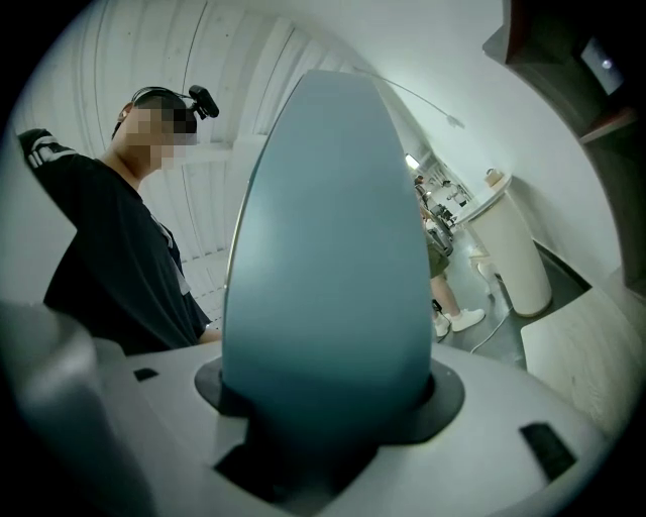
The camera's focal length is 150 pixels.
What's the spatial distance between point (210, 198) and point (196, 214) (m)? 0.34m.
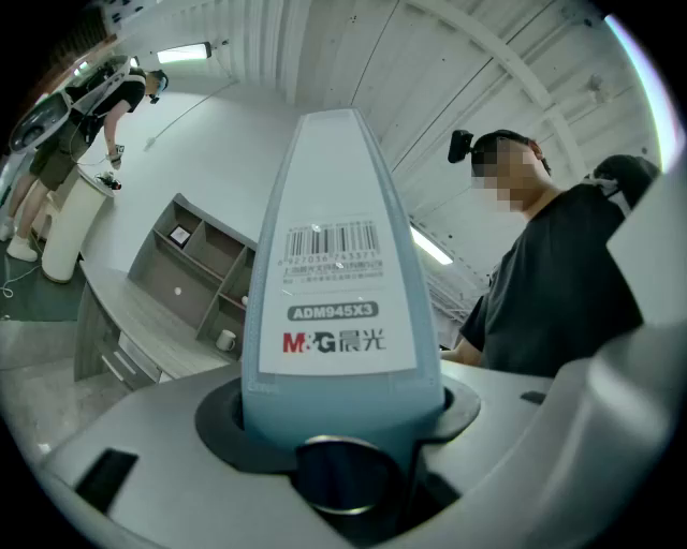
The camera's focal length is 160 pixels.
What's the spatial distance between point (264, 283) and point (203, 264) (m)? 1.05m.
